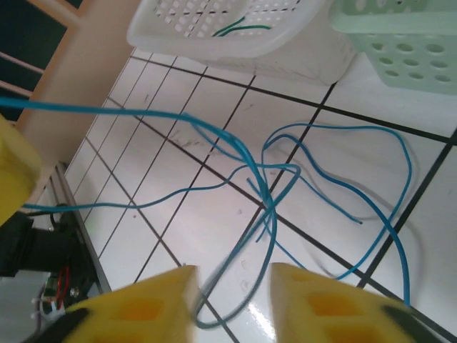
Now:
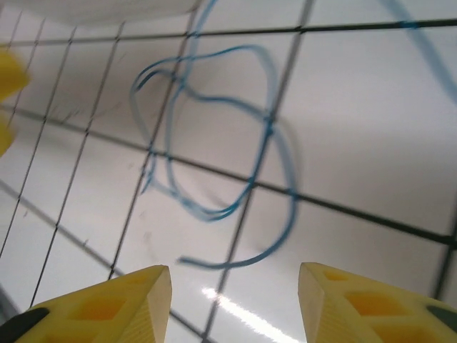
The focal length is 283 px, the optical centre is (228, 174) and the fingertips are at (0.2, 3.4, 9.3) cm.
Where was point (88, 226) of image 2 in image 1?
[189, 251]
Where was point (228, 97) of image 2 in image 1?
[353, 182]
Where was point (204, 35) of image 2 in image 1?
[340, 112]
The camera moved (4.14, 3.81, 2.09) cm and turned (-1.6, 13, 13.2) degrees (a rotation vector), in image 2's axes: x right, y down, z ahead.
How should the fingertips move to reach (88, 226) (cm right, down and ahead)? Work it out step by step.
Same point in image 1: (189, 251)
Lens distortion: small
Without the rotation = (189, 251) rotated by (1.6, -13, -13.2) degrees = (141, 261)
Parallax in x = 141 - 88 = 53 px
Pixels from centre = 141 - 228 = -87 px
Depth = (focal length * move right - pixels from centre * move ahead) / parallax = (283 * 4.14 - (-87) * 2.09) / 53 = (1171.62 - (-181.83)) / 53 = 1353.45 / 53 = 25.5 cm
Right of the camera = (x - centre x) * depth / focal length = (88 - 228) * 25.5 / 283 = -12.6 cm
Down from the camera = (y - centre y) * depth / focal length = (226 - 174) * 25.5 / 283 = 4.7 cm
From the fingertips = (right, down, depth) - fingertips = (-12.6, 4.7, 25.5) - (0.2, 3.4, 9.3) = (-12.8, 1.3, 16.2) cm
Between the fingers? no
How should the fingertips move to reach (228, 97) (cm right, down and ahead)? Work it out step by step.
Same point in image 1: (353, 182)
Lens distortion: small
Without the rotation = (353, 182) rotated by (1.6, -13, -13.2) degrees = (281, 154)
Parallax in y = 154 - 97 = 57 px
Pixels from centre = 154 - 174 = -20 px
Depth = (focal length * move down - pixels from centre * move ahead) / parallax = (283 * 3.81 - (-20) * 2.09) / 57 = (1078.23 - (-41.8)) / 57 = 1120.03 / 57 = 19.6 cm
Right of the camera = (x - centre x) * depth / focal length = (228 - 228) * 19.6 / 283 = 0.0 cm
Down from the camera = (y - centre y) * depth / focal length = (97 - 174) * 19.6 / 283 = -5.3 cm
From the fingertips = (right, down, depth) - fingertips = (0.0, -5.3, 19.6) - (0.2, 3.4, 9.3) = (-0.2, -8.7, 10.3) cm
Between the fingers? no
